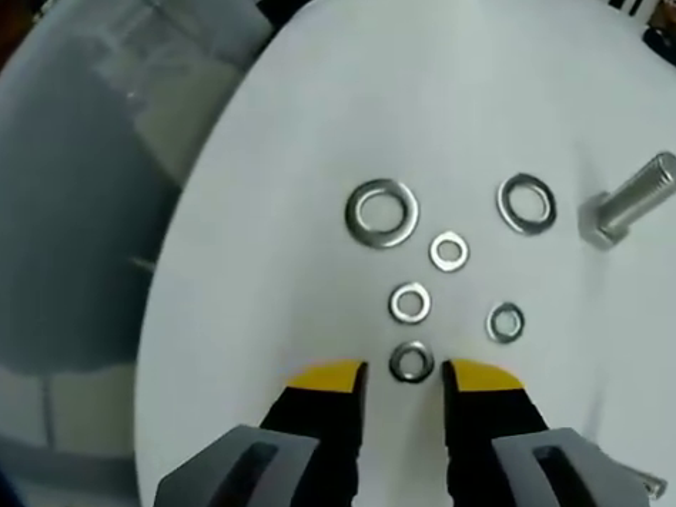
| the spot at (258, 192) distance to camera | 0.162m |
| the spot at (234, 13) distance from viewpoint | 0.191m |
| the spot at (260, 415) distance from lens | 0.129m |
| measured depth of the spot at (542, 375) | 0.109m |
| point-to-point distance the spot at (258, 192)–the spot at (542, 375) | 0.172m |
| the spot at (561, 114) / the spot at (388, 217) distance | 0.140m |
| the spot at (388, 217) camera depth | 0.144m |
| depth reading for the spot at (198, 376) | 0.139m |
